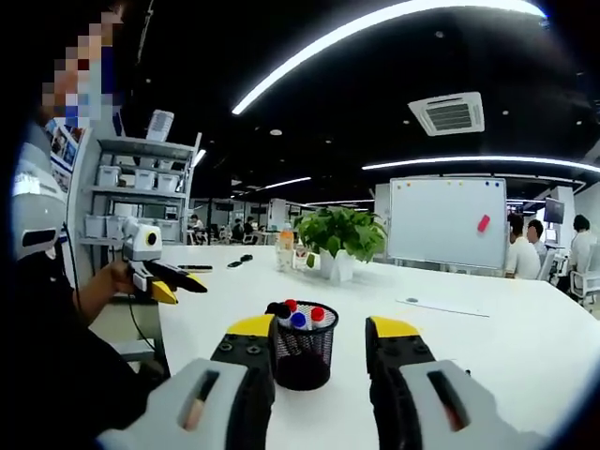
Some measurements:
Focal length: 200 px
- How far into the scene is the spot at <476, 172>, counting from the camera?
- approx. 3.42 m
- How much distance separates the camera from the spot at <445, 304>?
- approx. 0.46 m
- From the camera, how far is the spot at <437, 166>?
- approx. 3.68 m
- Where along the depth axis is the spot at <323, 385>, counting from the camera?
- approx. 0.19 m
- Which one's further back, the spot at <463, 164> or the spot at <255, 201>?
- the spot at <255, 201>
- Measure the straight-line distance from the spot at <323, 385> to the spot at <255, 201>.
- approx. 5.86 m
